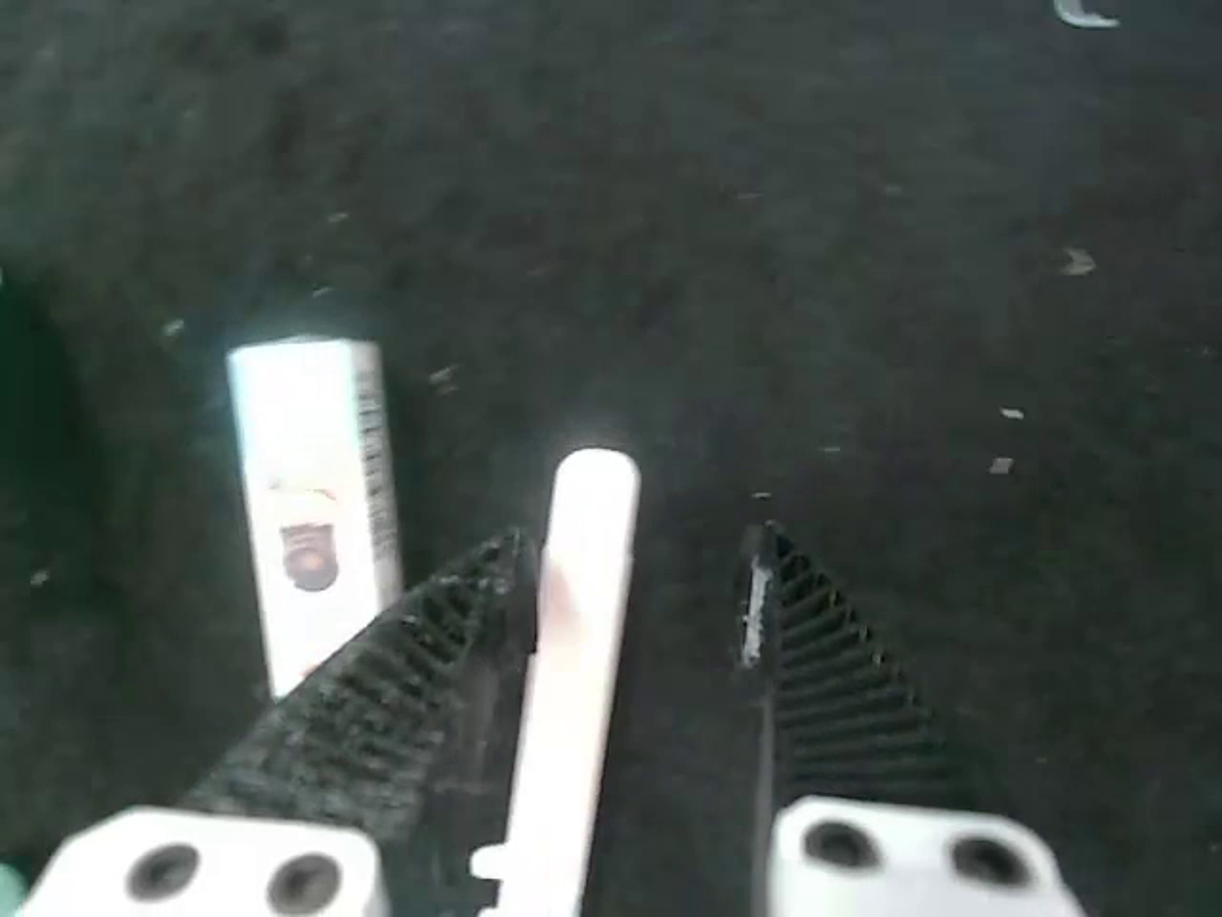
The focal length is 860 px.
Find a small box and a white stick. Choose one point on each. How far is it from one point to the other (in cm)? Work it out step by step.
Small box: at (316, 495), depth ≈ 12.3 cm
White stick: at (581, 575), depth ≈ 12.8 cm
Offset across the image ≈ 3.9 cm
Depth offset = 12.8 - 12.3 = 0.5 cm
Straight-line distance = sqrt(offset across the image^2 + depth offset^2) = sqrt(3.9^2 + 0.5^2) = 3.9 cm
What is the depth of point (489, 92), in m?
0.13
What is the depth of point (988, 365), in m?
0.13
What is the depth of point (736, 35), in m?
0.13
